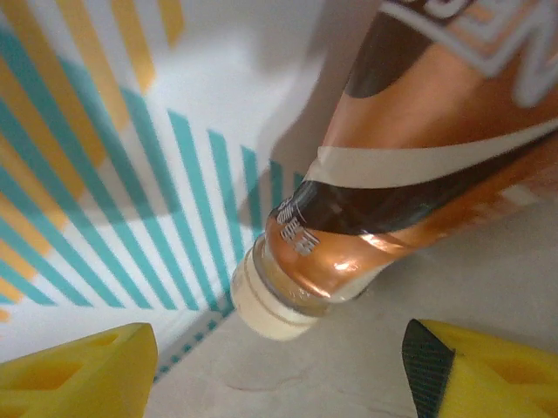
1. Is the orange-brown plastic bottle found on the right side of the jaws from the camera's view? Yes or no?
Yes.
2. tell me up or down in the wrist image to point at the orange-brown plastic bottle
Up.
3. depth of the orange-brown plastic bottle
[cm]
5.8 cm.
